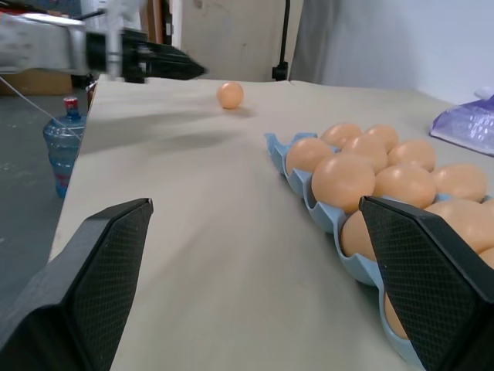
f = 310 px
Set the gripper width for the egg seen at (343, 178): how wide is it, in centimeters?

4.0

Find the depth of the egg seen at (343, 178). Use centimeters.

20.1

